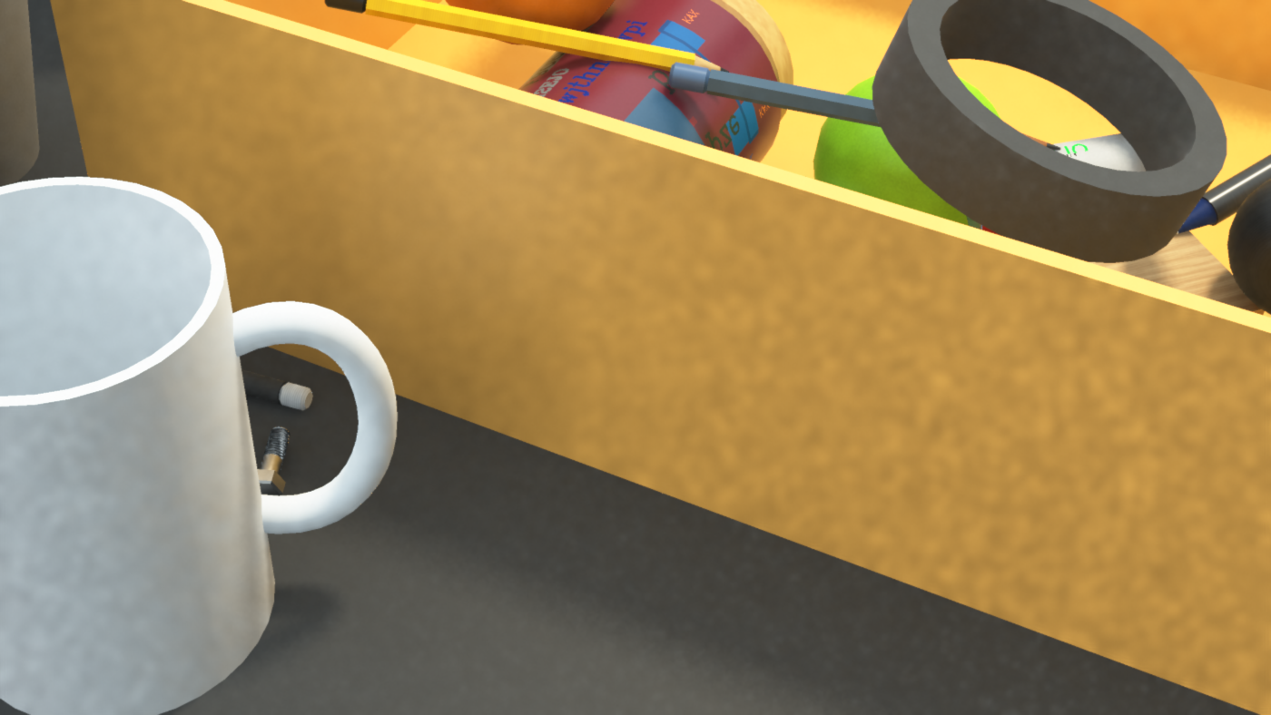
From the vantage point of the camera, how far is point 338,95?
479 millimetres

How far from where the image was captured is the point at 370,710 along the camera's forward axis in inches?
18.02

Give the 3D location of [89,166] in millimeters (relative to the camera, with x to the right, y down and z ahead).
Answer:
(-166, -58, 545)

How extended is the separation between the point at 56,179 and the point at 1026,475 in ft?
0.823

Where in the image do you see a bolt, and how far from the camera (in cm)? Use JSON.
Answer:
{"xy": [273, 463], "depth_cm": 51.2}

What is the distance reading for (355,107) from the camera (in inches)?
18.83

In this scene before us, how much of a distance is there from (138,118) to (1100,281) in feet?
0.919

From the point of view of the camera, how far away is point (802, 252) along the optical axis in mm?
440

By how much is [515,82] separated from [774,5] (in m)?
0.117

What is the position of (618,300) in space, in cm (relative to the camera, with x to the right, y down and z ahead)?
(-0.4, -1.5, 47.8)

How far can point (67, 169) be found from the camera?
62.5 centimetres

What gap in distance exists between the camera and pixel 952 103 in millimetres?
459

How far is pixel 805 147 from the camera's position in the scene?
0.643 m

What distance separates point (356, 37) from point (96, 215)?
0.768 ft

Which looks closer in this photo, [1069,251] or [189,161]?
[1069,251]

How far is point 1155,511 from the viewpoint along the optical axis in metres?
0.440

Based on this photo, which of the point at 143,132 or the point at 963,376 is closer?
the point at 963,376
